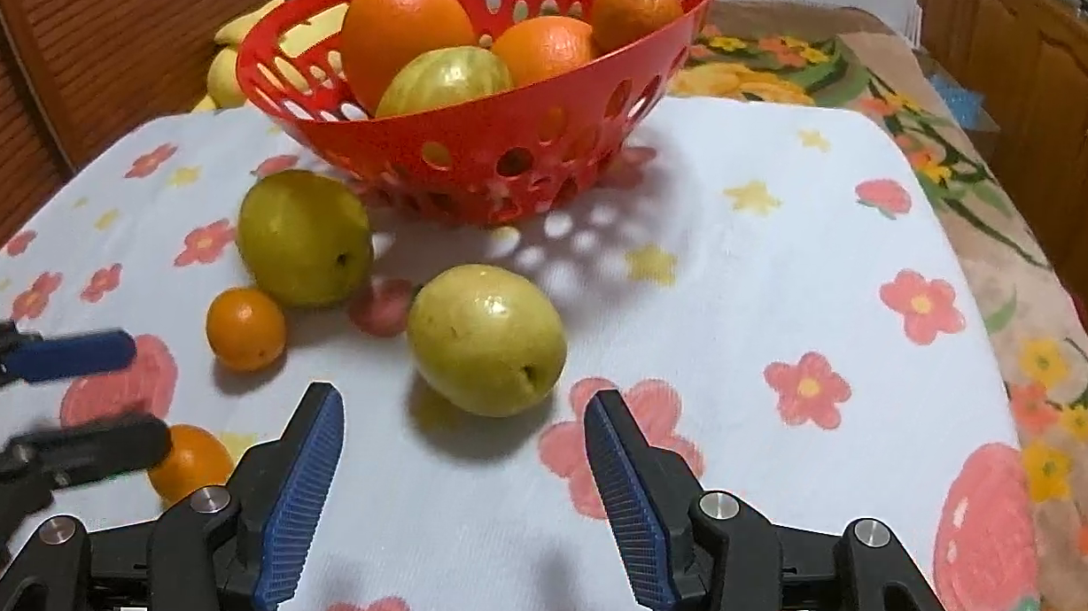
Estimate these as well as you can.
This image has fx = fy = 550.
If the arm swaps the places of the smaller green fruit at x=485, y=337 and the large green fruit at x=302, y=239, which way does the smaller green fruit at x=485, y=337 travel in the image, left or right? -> left
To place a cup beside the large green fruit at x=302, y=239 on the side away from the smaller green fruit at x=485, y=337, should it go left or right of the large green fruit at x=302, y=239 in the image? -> left
